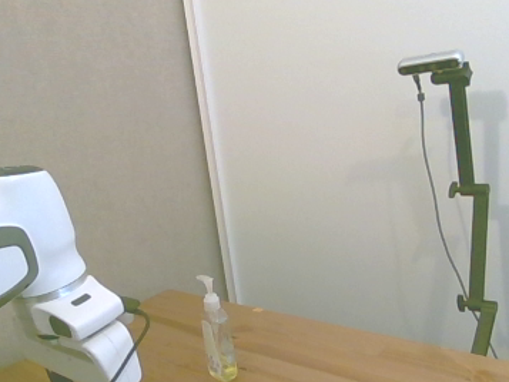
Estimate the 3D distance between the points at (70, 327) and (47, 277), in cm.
6.0
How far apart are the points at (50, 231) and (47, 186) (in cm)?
4.8
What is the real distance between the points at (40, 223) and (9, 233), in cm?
4.0
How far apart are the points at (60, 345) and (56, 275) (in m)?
0.100
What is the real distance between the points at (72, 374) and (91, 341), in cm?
9.5
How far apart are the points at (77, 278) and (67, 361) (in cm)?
10.2
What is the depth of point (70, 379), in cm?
71.2
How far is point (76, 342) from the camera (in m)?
0.595
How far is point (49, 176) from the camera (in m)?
0.600
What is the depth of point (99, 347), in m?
0.585
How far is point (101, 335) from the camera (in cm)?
59.4
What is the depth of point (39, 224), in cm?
57.7
